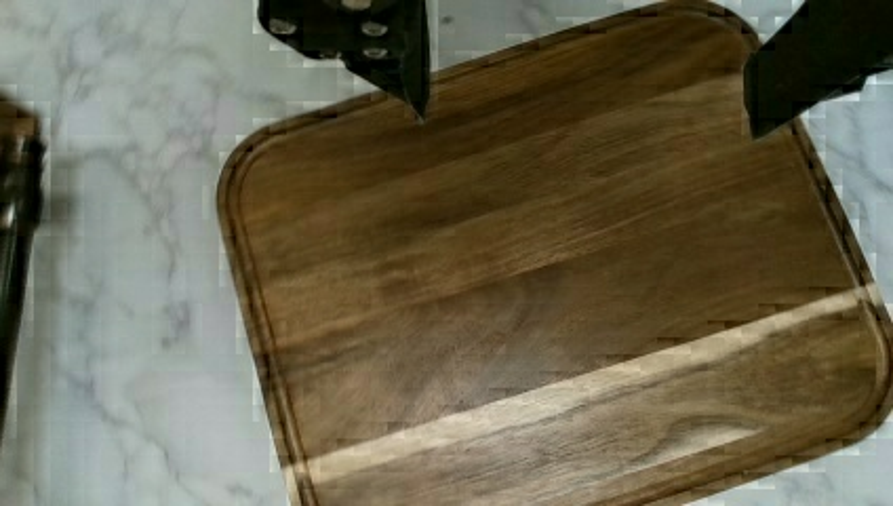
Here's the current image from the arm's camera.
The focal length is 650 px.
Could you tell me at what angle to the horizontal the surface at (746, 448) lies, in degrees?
4 deg
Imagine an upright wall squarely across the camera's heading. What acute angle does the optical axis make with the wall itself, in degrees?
10 deg
